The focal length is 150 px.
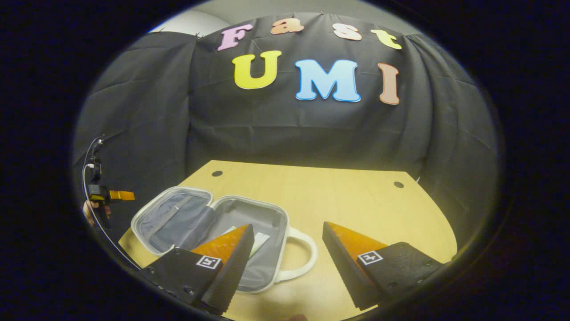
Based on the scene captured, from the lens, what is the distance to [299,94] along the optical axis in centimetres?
69.5

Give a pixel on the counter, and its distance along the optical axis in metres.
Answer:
(356, 205), 0.418 metres

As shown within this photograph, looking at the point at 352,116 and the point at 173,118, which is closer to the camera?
the point at 352,116

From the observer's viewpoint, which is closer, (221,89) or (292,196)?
(292,196)

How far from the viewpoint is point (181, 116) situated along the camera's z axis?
80.5 centimetres

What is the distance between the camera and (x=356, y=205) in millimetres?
418

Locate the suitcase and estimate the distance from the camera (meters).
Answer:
(209, 232), 0.288 meters

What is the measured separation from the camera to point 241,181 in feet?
1.86

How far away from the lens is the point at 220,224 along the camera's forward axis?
1.083 ft

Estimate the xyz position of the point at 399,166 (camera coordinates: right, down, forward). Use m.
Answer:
(0.726, 0.017, 0.703)

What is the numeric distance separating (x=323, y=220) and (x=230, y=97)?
0.91m

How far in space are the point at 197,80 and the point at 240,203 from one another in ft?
3.52

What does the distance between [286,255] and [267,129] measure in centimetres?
72.9

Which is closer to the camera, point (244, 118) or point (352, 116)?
point (352, 116)

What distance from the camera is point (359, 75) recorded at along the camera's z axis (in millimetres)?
565

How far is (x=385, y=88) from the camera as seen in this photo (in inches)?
21.52

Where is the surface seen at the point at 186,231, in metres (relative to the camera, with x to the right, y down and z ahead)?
(-0.233, 0.178, 0.237)

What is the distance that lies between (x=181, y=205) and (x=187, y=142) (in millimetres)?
839

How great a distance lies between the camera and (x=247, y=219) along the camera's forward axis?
0.37 m
